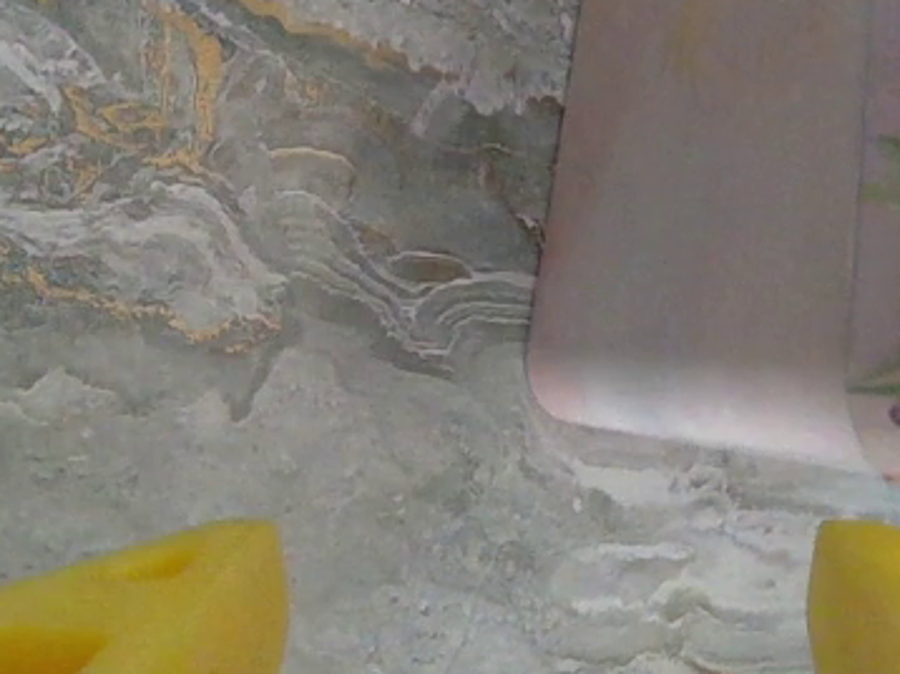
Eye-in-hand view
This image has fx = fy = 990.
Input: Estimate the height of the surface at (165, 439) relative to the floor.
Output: 0 millimeters
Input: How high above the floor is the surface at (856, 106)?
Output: 72 millimeters
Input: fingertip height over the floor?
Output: 77 millimeters
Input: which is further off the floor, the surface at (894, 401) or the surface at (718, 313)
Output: The surface at (894, 401)
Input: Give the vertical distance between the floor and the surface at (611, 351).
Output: 25 millimeters
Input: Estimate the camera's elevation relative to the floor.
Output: 151 millimeters
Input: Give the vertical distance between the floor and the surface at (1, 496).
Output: 0 millimeters
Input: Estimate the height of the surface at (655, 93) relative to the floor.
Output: 29 millimeters
